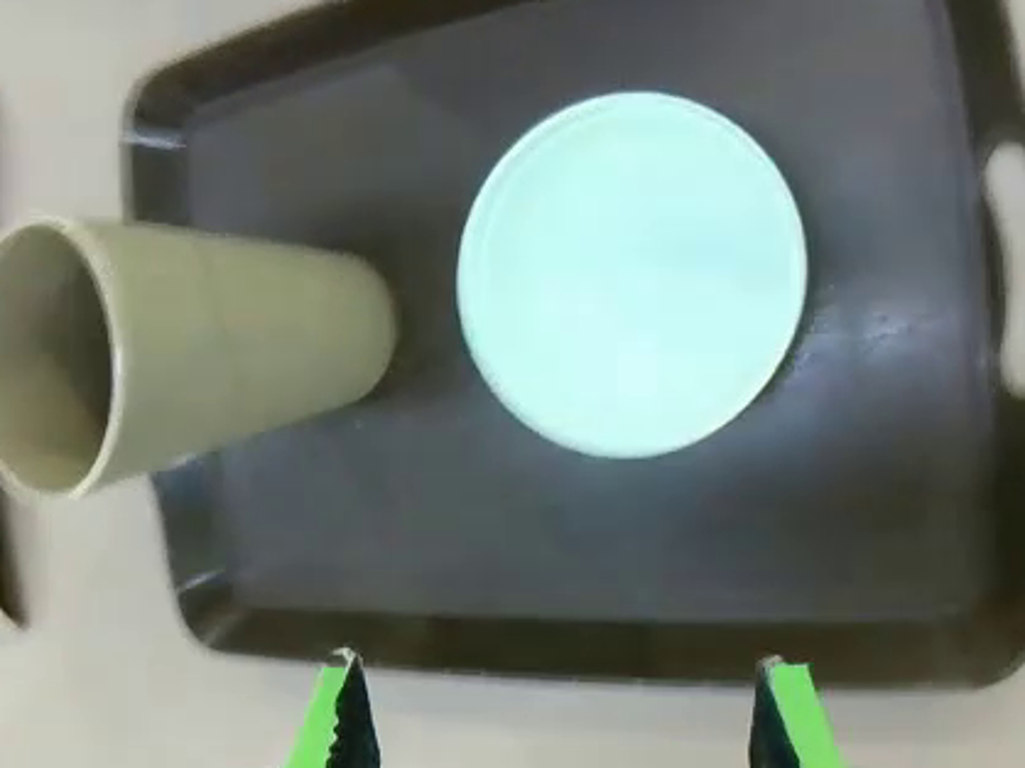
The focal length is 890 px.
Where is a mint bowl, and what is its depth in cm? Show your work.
Pixel: (636, 273)
Edges: (520, 421), (739, 129)
Apparent span = sqrt((739 - 520)^2 + (421 - 129)^2) = 365 px
Actual span: about 11.8 cm
Depth = focal length * actual span / apparent span = 890 * 11.8 / 365 = 28.8 cm
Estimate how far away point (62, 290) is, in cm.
27.3
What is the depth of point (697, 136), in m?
0.268
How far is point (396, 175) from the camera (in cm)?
36.2
